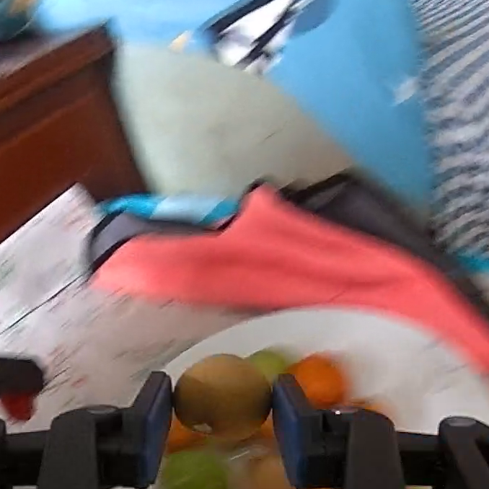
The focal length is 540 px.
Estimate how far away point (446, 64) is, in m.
0.478
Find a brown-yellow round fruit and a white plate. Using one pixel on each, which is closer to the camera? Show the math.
Brown-yellow round fruit: at (224, 394), depth ≈ 13.0 cm
White plate: at (392, 361), depth ≈ 27.7 cm
Compare the depths: 13.0 < 27.7
Closer: brown-yellow round fruit
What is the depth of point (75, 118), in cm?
50.0
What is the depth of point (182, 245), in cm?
38.0
